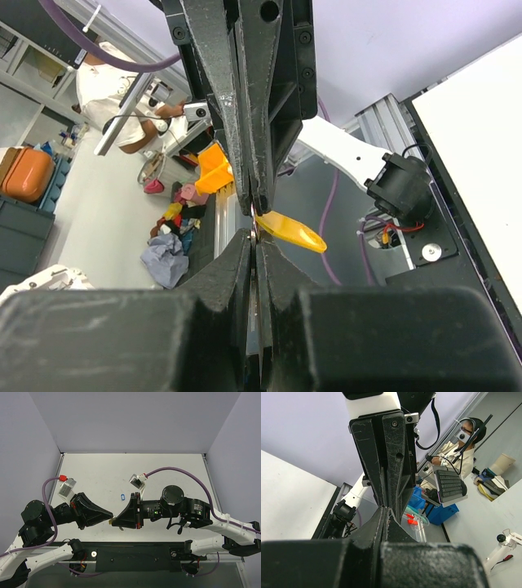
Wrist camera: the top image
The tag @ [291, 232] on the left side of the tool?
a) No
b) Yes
a
